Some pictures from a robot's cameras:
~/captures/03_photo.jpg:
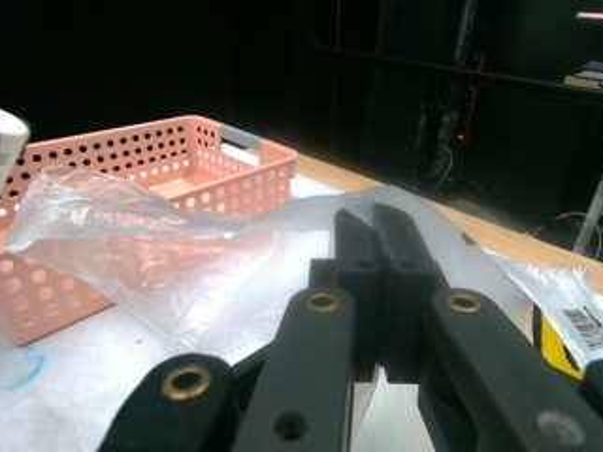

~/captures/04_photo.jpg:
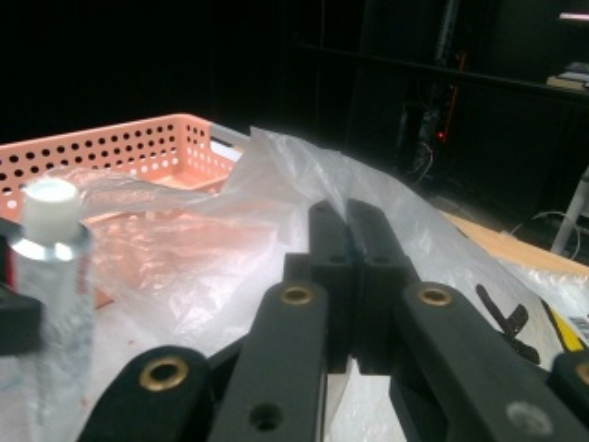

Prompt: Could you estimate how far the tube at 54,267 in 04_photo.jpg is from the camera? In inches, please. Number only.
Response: 5.2

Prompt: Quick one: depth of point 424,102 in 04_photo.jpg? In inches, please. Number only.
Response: 72.1

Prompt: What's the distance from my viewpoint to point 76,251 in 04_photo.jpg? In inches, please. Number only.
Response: 5.4

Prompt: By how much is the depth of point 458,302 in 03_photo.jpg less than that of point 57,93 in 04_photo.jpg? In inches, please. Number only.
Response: 38.2

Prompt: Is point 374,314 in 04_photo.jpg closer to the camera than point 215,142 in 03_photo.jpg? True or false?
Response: true

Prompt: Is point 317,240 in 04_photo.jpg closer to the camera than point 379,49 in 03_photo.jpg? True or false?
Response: true

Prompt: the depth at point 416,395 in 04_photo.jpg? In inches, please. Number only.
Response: 2.9

